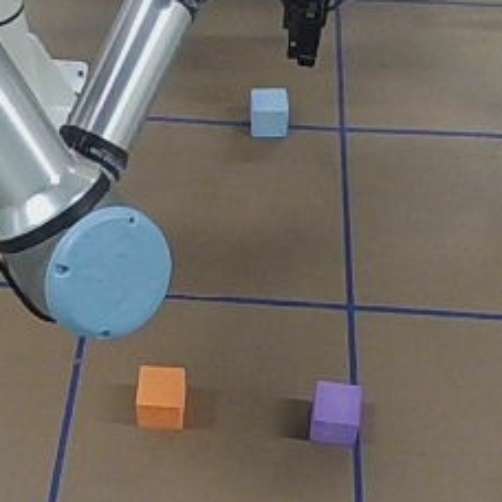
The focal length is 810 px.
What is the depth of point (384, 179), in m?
1.392
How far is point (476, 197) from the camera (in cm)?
137.7
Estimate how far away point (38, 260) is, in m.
0.699
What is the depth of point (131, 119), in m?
0.855
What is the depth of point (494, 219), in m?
1.343
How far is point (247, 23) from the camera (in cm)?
164.1
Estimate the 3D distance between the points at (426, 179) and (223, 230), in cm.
36.7
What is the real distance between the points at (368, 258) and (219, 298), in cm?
25.2
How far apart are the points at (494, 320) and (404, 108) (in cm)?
48.5
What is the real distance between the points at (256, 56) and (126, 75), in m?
0.801
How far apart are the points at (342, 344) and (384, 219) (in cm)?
26.9
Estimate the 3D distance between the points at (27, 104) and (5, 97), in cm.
2.0
